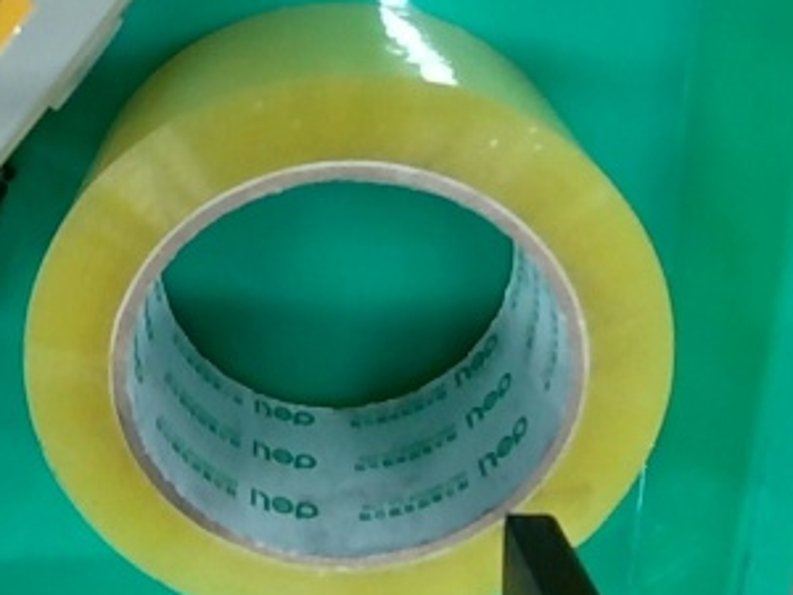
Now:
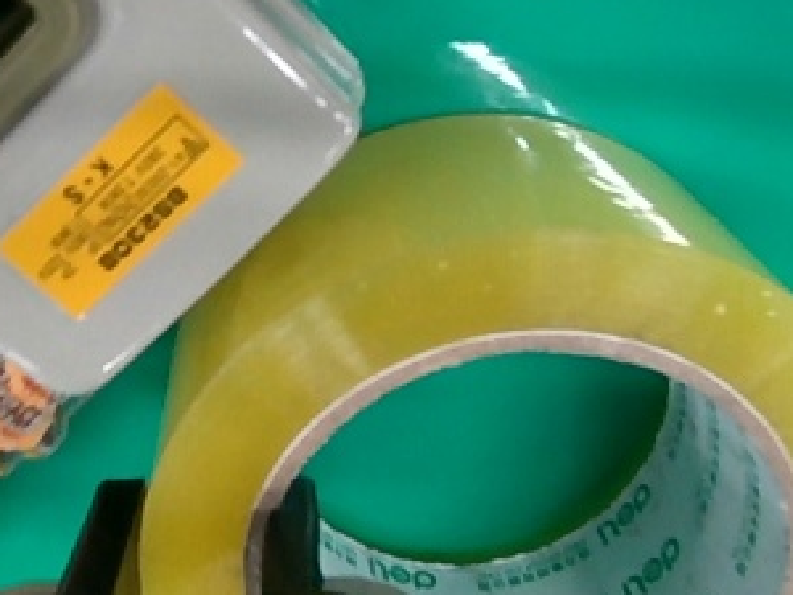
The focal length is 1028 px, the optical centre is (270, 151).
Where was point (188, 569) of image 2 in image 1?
[47, 367]
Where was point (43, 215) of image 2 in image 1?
out of view
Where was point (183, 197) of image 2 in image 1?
out of view
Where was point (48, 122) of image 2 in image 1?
out of view
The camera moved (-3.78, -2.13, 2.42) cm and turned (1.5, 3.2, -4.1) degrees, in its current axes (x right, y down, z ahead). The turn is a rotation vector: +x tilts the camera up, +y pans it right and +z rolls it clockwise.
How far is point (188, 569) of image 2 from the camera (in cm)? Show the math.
Match in image 1: (47, 367)
Lens distortion: small
With the camera's turn undone = (47, 367) rotated by (-1.5, -3.2, 4.1) degrees = (-32, 380)
Shift in x = -32 - 188 = -220 px
Pixels from centre = -32 - 270 = -302 px
Depth = (focal length · move right - pixels from centre · move ahead) / shift = (1028 · (-3.78) - (-302) · 2.42) / (-220) = (-3885.84 - (-730.84)) / (-220) = -3155 / (-220) = 14.3 cm
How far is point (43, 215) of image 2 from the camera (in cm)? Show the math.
Match in image 1: out of view, so can't triangulate
Depth ≈ 12.4 cm
